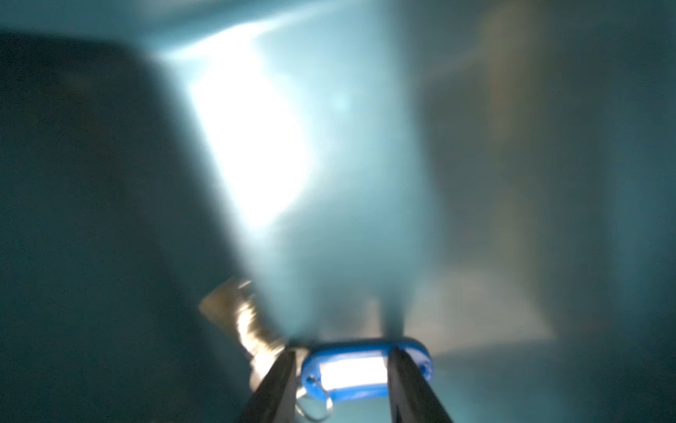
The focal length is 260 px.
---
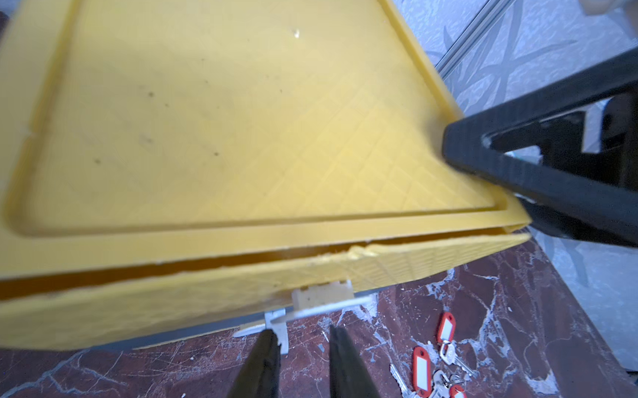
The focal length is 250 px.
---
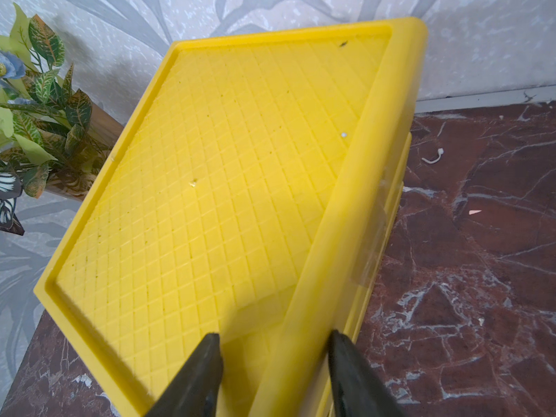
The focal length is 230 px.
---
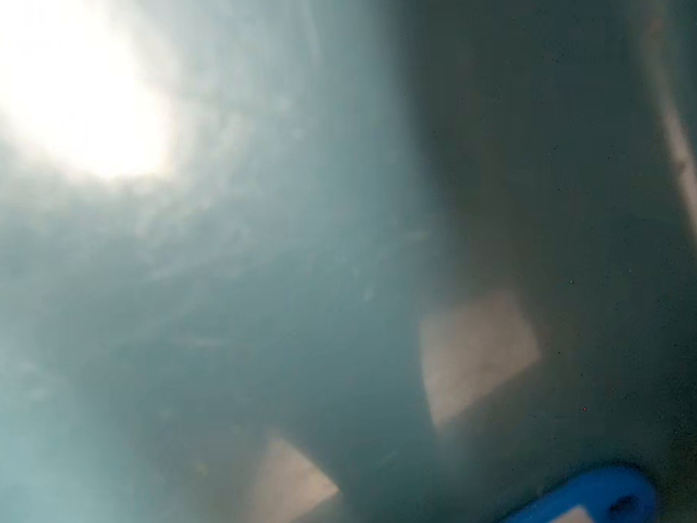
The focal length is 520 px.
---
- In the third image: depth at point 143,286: 13.3 centimetres
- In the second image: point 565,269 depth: 57.5 centimetres
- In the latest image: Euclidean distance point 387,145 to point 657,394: 5.8 centimetres
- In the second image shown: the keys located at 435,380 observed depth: 30.7 centimetres
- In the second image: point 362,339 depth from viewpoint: 29.5 centimetres
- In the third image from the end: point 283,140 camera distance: 8.3 centimetres
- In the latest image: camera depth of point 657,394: 7.6 centimetres
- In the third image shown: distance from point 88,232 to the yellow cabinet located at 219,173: 12.0 centimetres
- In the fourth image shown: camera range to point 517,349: 7.2 centimetres
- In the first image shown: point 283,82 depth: 7.2 centimetres
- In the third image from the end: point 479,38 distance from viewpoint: 66.2 centimetres
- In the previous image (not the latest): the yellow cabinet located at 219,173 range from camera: 13.9 centimetres
